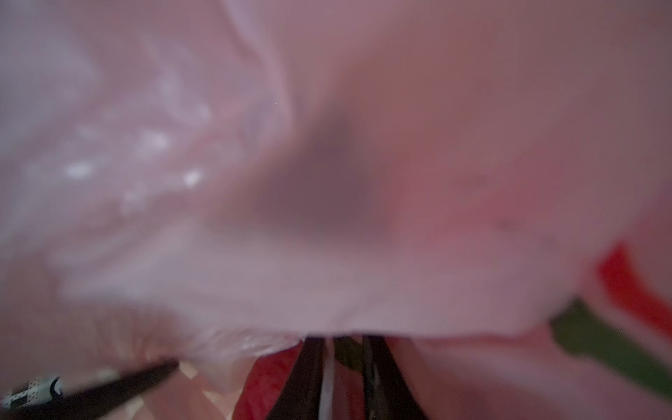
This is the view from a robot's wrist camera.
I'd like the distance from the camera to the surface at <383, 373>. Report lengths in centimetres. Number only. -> 6.9
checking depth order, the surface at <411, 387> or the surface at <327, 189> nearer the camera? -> surface at <411, 387>
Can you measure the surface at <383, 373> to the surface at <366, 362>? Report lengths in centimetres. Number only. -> 1.9
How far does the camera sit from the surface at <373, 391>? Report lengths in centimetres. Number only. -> 8.1
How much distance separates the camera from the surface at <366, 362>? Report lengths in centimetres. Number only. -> 8.6
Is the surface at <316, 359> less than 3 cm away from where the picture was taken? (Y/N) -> N
